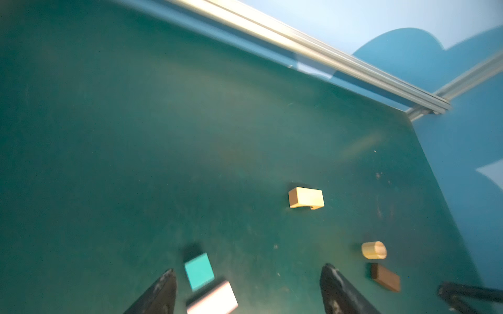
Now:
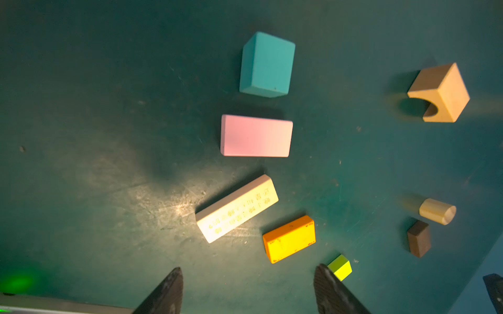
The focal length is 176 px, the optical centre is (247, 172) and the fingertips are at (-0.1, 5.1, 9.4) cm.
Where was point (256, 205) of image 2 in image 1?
out of view
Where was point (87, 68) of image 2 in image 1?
out of view
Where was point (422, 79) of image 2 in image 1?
[291, 198]
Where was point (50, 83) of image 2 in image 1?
out of view
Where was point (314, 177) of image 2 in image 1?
[268, 298]
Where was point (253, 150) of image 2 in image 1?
out of view
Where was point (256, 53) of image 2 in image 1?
[187, 273]
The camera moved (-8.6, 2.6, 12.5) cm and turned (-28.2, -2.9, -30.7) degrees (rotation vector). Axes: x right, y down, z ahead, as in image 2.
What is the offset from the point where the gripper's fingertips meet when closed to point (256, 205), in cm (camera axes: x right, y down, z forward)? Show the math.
In image 1: out of view, so can't triangulate
Estimated depth ≈ 16.3 cm
Right of the camera ≈ 0.8 cm
Down from the camera ≈ 2.8 cm
From the fingertips = (right, down, depth) - fingertips = (0.8, 2.8, 16.3) - (-0.1, 5.1, 9.4) = (0.9, -2.3, 6.9) cm
If I closed now, would that point be between the fingertips? no
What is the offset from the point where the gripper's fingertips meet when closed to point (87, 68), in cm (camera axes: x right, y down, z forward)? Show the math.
In image 1: out of view, so can't triangulate
Estimated depth ≈ 10.9 cm
Right of the camera ≈ -9.9 cm
Down from the camera ≈ -6.1 cm
From the fingertips = (right, down, depth) - fingertips = (-9.9, -6.1, 10.9) - (-0.1, 5.1, 9.4) = (-9.8, -11.2, 1.5) cm
If I closed now, would that point be between the fingertips? no
